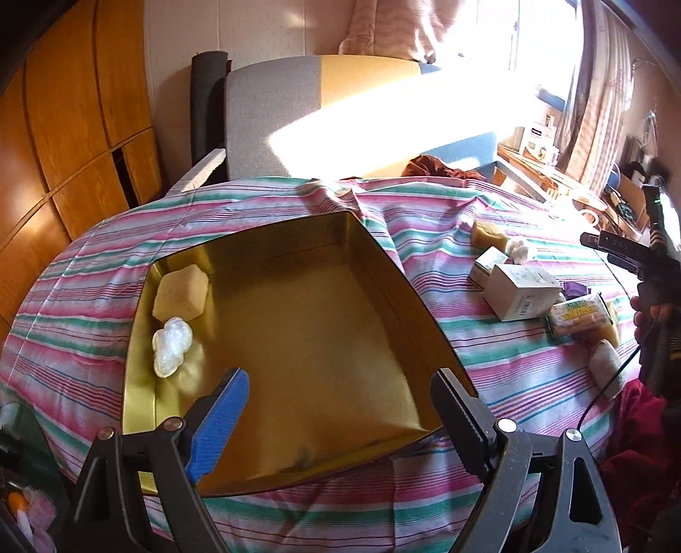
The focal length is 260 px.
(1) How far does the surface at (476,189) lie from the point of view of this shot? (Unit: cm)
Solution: Its depth is about 50cm.
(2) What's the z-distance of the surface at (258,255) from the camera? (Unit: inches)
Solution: Depth: 13in.
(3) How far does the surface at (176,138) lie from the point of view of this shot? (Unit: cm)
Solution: It's 96cm away.
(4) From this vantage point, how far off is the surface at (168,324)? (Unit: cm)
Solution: It's about 23cm away.
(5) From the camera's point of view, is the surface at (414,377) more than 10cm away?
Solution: yes
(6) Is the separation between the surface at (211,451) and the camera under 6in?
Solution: yes
